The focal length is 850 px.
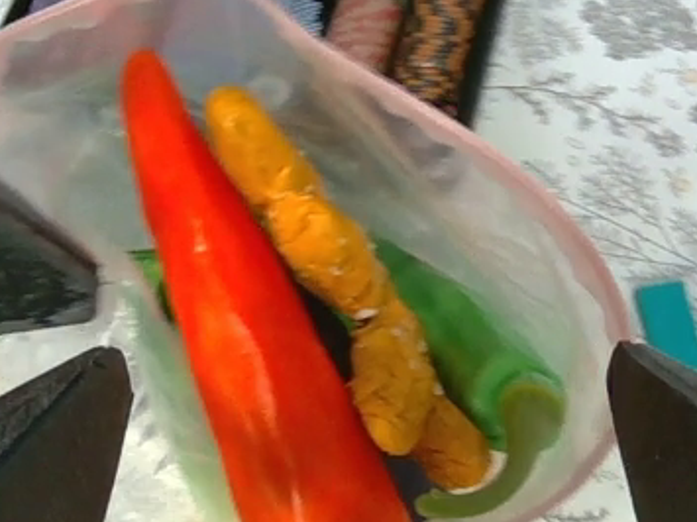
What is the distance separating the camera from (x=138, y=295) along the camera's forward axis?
0.249 metres

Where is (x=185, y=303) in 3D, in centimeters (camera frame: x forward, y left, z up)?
(22.5, 4.3, -1.1)

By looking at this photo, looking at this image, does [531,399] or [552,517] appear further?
[552,517]

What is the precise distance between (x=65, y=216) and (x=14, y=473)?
0.426 feet

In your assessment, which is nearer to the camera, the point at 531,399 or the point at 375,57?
the point at 531,399

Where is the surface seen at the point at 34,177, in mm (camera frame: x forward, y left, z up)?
(211, 77, 21)

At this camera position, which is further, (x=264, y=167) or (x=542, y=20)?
(x=542, y=20)

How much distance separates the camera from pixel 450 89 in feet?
1.565

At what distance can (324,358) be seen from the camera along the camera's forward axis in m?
0.227

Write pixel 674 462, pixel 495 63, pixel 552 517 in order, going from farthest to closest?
pixel 495 63 → pixel 552 517 → pixel 674 462

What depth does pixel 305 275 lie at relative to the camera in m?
0.226

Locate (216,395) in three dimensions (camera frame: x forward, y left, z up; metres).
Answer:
(0.221, 0.034, -0.035)

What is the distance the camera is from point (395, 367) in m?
0.219

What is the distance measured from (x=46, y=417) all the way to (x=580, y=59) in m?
0.461

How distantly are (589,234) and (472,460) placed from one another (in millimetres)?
281

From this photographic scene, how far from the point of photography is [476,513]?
0.726 feet

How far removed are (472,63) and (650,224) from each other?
13.6 cm

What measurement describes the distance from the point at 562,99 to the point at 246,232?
0.333 metres

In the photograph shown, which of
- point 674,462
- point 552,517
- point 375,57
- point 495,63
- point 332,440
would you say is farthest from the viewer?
point 495,63

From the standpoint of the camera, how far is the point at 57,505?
0.390 feet

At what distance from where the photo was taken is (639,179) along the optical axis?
1.586 feet

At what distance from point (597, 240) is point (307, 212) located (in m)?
0.294

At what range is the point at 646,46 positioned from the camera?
1.678ft
